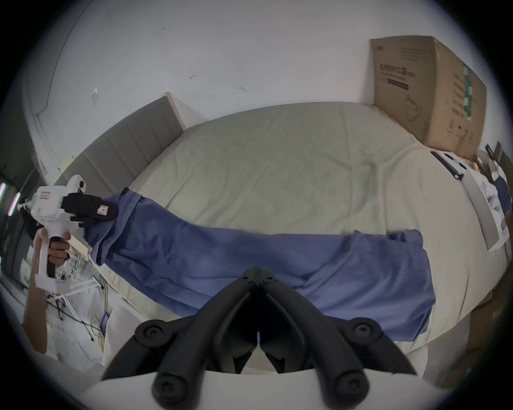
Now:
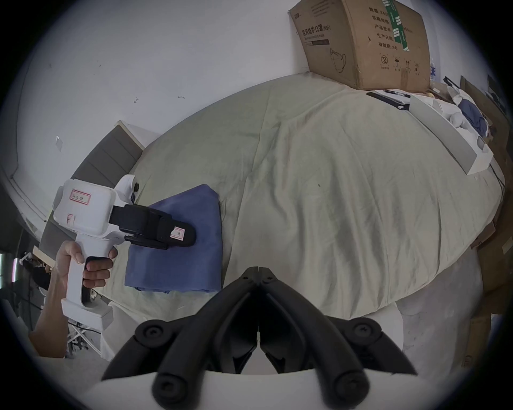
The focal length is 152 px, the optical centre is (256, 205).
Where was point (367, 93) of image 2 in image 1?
[431, 151]
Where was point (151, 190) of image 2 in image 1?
[204, 181]
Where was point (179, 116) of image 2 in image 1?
[234, 107]
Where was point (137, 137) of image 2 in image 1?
[181, 114]
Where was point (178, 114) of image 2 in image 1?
[233, 105]
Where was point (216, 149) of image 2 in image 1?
[300, 164]
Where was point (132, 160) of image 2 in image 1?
[171, 137]
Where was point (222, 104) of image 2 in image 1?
[287, 111]
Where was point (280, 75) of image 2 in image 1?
[345, 100]
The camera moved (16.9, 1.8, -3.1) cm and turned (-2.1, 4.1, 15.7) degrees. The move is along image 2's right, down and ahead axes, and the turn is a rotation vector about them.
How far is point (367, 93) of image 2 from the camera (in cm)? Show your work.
Same point in image 1: (431, 151)
Lens distortion: too large to triangulate
Depth ≈ 35.6 cm
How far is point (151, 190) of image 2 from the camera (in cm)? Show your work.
Same point in image 1: (204, 181)
Lens distortion: too large to triangulate
Depth ≈ 45.4 cm
